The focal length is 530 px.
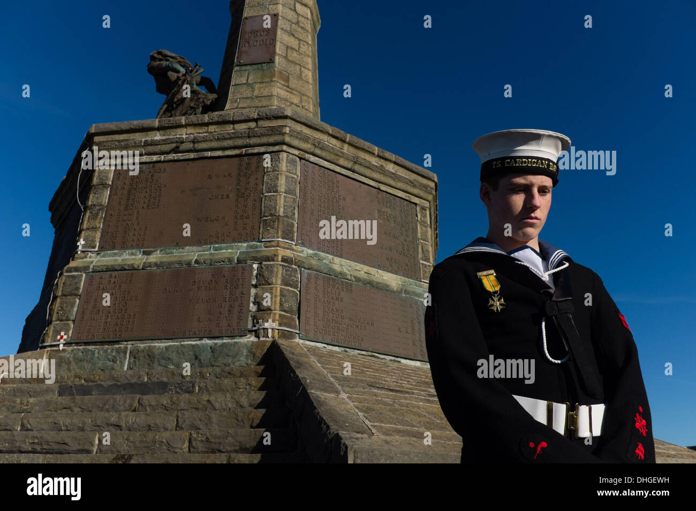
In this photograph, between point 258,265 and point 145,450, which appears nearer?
point 145,450

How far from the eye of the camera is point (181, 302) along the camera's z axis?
6879mm

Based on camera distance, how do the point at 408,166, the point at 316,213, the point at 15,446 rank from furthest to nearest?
the point at 408,166, the point at 316,213, the point at 15,446

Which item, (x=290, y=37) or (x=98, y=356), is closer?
(x=98, y=356)

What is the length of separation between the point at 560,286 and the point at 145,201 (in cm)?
705

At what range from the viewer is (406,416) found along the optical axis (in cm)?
492

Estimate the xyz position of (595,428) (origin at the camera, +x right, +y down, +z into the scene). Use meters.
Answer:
(0.85, 0.60, 1.84)

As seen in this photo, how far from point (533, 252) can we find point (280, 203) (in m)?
5.67

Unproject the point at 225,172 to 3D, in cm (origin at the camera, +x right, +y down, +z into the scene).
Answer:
(-182, -124, 790)

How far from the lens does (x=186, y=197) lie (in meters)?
7.80

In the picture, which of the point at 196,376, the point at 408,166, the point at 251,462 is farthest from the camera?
the point at 408,166

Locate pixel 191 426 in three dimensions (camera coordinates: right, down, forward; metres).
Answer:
(-1.45, 1.59, 4.92)

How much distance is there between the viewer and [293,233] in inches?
291

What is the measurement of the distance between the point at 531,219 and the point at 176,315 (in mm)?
5687

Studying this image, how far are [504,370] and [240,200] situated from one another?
6258 millimetres

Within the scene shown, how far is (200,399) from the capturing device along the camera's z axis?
5223 millimetres

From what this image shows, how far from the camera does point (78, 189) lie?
9352 millimetres

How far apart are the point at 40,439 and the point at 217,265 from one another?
2843 millimetres

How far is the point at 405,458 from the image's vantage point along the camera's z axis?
136 inches

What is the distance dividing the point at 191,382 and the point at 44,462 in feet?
4.84

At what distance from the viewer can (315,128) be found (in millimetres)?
8258

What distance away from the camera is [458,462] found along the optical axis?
384 centimetres

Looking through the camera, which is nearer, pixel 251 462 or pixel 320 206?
pixel 251 462
